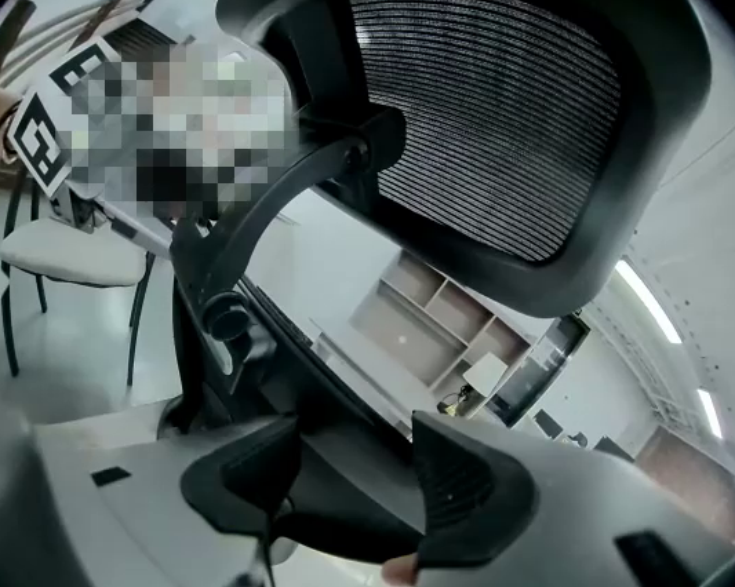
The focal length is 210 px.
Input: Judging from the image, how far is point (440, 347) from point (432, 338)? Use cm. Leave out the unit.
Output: 7.3
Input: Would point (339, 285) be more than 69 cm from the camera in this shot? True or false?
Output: true
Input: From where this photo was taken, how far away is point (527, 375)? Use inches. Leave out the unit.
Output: 127.0
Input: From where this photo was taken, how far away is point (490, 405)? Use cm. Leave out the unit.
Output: 341.2
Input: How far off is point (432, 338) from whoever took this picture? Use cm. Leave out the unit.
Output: 117.8
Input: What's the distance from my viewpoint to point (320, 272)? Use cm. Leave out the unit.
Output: 137.4
